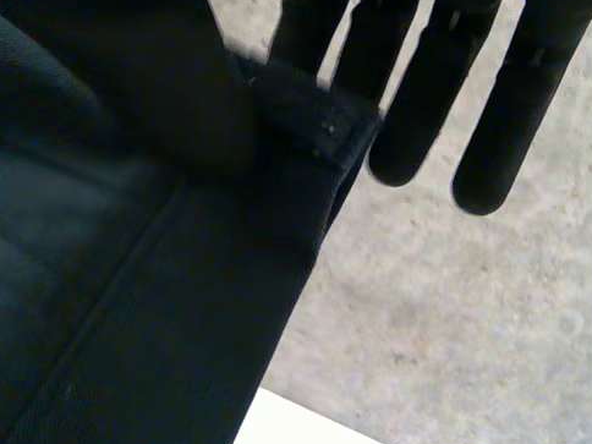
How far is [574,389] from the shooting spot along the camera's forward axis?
1.842ft

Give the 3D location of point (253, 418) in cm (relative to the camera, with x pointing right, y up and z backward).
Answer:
(-4.5, -21.5, -53.9)

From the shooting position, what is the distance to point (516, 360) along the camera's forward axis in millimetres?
565

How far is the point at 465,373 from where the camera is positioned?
1.890 feet

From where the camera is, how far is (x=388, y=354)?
585 mm

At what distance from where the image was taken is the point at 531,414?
572 mm

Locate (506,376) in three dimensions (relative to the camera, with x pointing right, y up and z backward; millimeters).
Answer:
(254, -185, -570)

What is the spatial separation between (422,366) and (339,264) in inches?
6.29

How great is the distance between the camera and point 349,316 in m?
0.585

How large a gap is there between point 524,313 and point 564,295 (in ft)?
0.168

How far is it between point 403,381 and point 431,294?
0.373ft

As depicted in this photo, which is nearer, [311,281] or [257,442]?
[257,442]

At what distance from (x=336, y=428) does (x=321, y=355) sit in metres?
0.090

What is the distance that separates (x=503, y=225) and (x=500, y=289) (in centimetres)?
7.6

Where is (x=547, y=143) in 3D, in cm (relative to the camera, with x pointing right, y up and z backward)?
(28.7, 8.9, -52.7)

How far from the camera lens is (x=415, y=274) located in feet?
1.860

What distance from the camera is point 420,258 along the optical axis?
0.563 m

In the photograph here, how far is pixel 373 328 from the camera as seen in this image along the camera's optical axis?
0.583m

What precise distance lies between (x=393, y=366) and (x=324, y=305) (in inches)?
4.41

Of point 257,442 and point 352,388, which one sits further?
point 352,388
